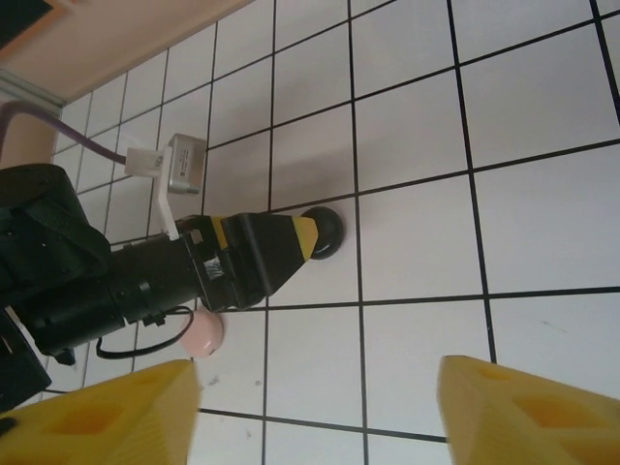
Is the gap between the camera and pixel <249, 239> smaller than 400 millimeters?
Yes.

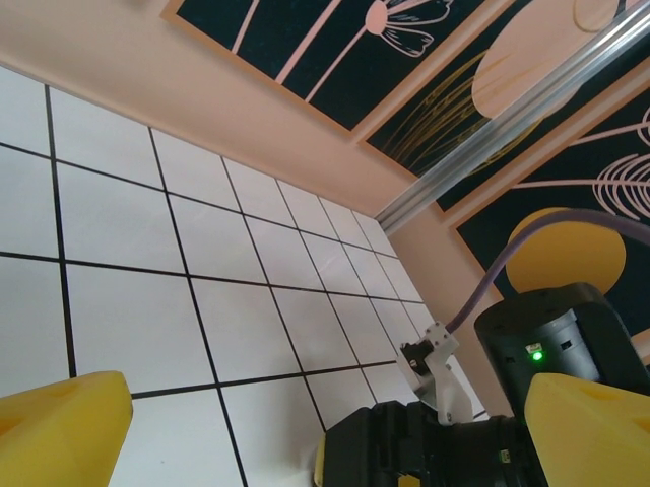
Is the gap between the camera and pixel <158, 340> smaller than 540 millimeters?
Yes.

